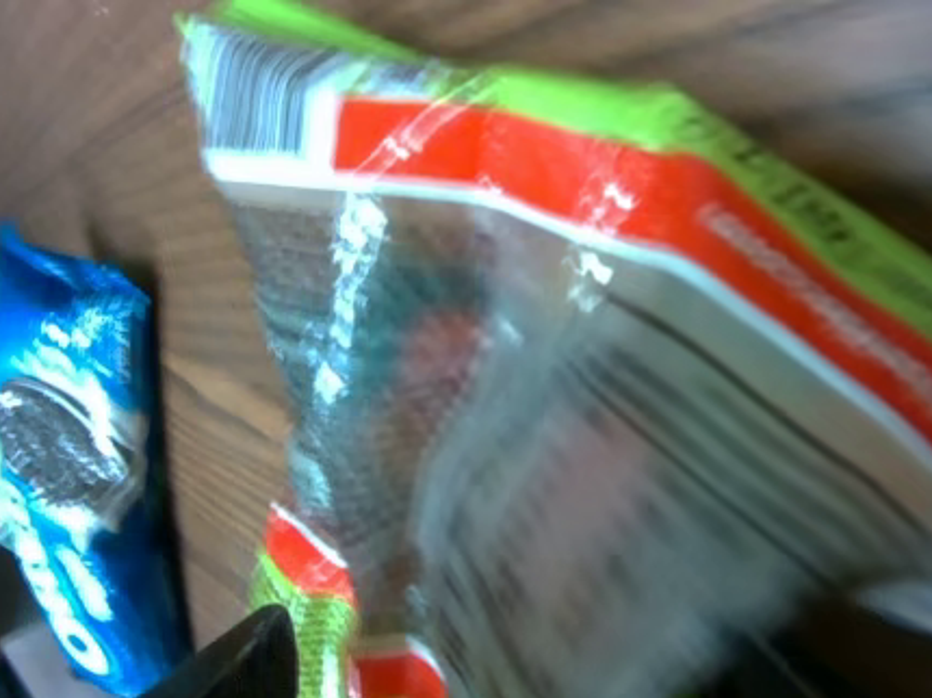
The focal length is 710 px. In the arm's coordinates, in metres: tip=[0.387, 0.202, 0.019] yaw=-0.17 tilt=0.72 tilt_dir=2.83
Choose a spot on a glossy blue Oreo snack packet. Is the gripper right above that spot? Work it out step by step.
Glossy blue Oreo snack packet: pixel (55, 339)
Where the gripper would land: (613, 561)
Offset right in the image: about -0.176 m
Offset up in the image: about 0.009 m
Image right, in the arm's axes = (cos(yaw), sin(yaw)) = (cos(-0.17), sin(-0.17)) = (0.986, -0.169)
Image up, in the arm's axes = (-sin(yaw), cos(yaw)) = (0.169, 0.986)
Move = offset right * image right + offset up * image up = -0.176 * (0.986, -0.169) + 0.009 * (0.169, 0.986) = (-0.172, 0.039) m
Target = tip + move = (0.387, 0.202) + (-0.172, 0.039) = (0.215, 0.241) m
Length of the move = sqrt((-0.172)^2 + 0.039^2) = 0.176 m
Lined up (within 0.02 m)? 0.176 >= 0.02, so no
